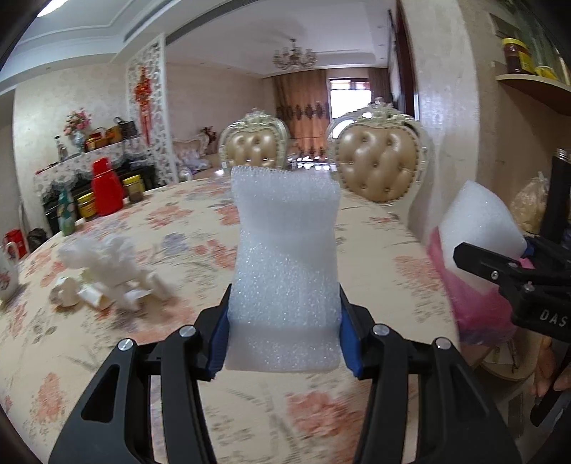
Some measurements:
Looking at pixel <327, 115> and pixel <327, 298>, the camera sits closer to pixel <327, 298>.
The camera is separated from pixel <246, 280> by 0.10 metres.
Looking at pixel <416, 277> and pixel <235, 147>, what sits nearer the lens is pixel <416, 277>.
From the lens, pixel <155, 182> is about 2.44 metres away.
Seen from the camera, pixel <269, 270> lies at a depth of 0.10 metres.
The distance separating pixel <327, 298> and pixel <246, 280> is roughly 0.04 metres.
